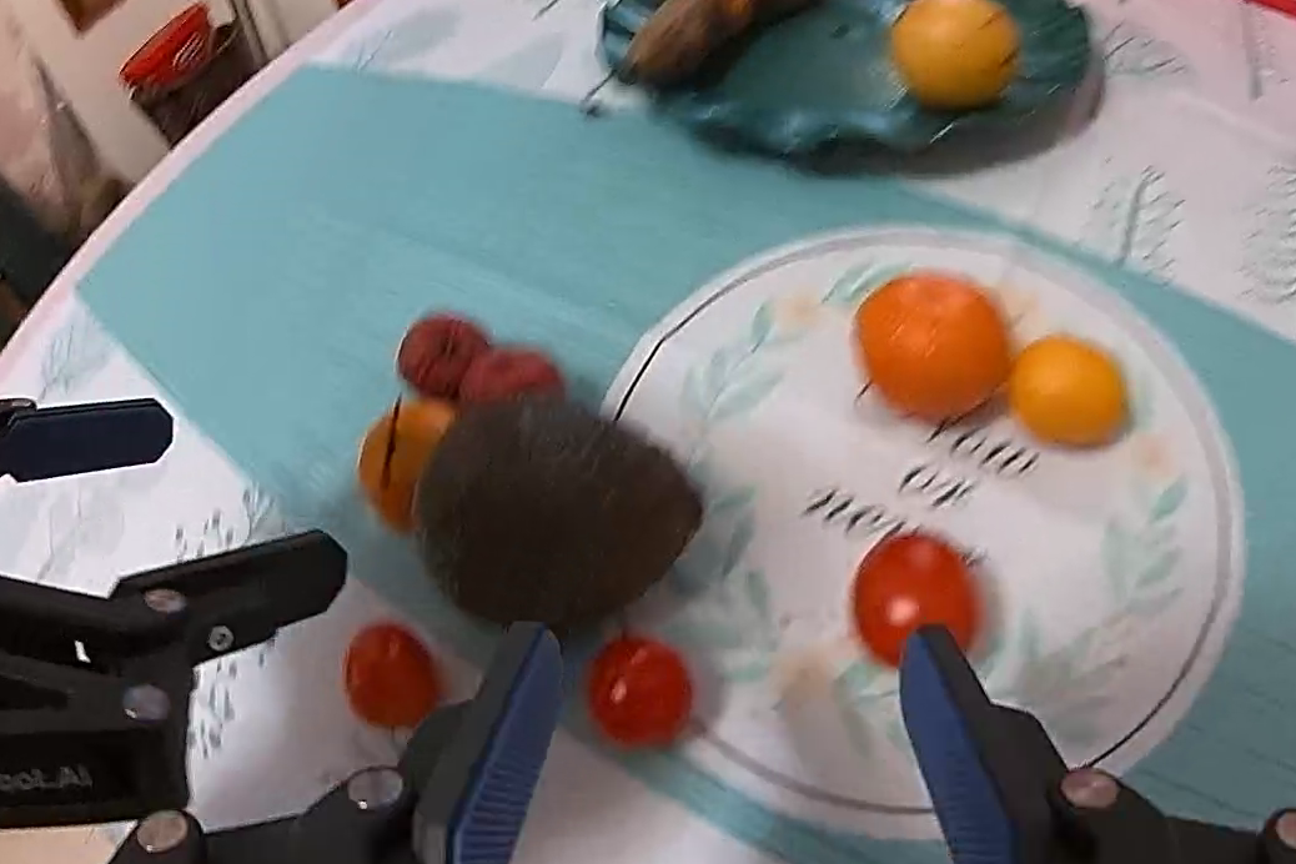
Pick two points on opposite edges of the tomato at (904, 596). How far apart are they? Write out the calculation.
True size ≈ 3.3 cm
Endpoints: (849, 611), (978, 578)
Size in pixels = √((978 - 849)² + (611 - 578)²) = 133 px
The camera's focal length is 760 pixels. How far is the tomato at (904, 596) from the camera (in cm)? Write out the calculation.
Distance from the camera = focal length × true size / size in pixels = 760 × 3.3 / 133 = 18.9 cm
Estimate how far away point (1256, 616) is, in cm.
18.1
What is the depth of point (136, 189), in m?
0.402
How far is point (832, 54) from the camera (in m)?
0.333
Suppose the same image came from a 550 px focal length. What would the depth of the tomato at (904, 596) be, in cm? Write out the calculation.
Distance from the camera = focal length × true size / size in pixels = 550 × 3.3 / 133 = 13.6 cm
